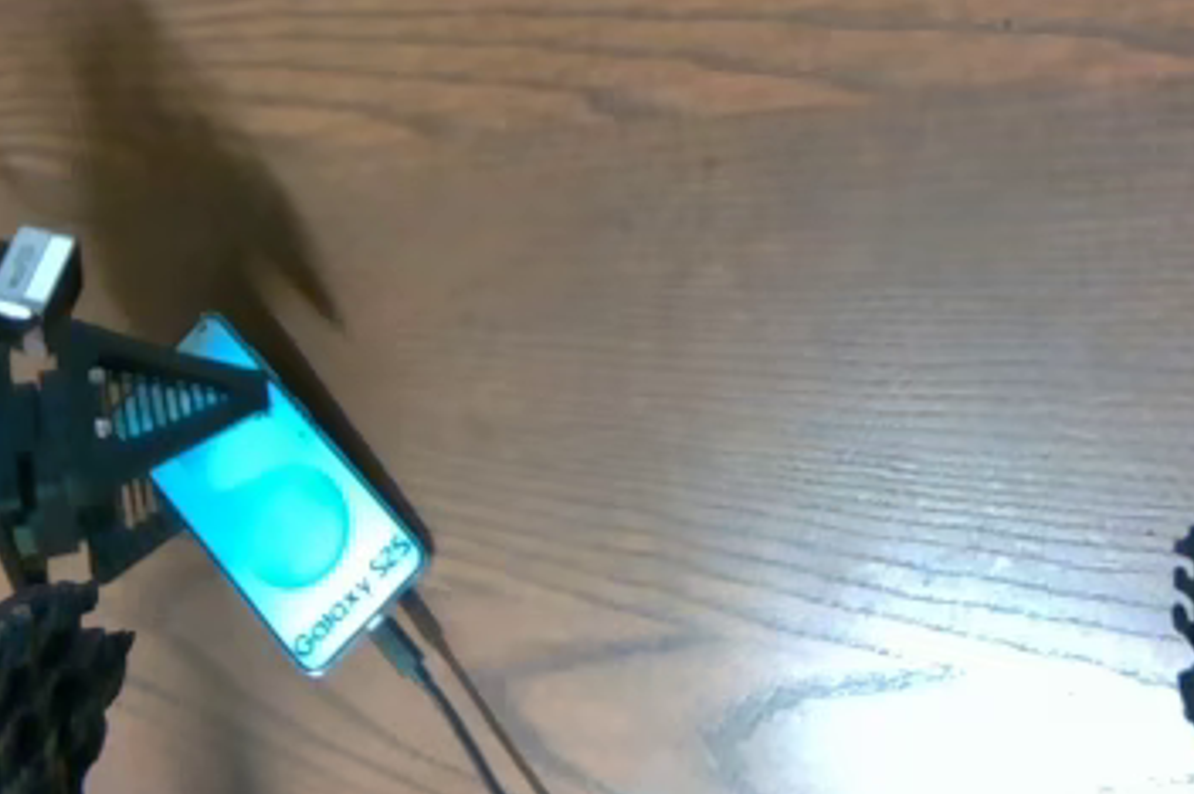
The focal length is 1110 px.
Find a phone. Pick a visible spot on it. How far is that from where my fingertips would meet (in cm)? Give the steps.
Where the fingertips would meet: pixel (601, 646), depth ~ 9.5 cm
Phone: pixel (317, 551), depth ~ 42.9 cm
Ahead = object depth - fingertip depth = 42.9 - 9.5 = 33.4 cm
Right of the fingertips ~ -11.2 cm
Down from the fingertips ~ 8.6 cm
Total distance = sqrt(ahead**2 + right**2 + down**2) = sqrt(33.4**2 + (-11.2)**2 + 8.6**2) = 36.3 cm
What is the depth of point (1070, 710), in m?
0.322
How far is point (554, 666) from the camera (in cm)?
41.3
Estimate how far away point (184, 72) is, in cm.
50.6
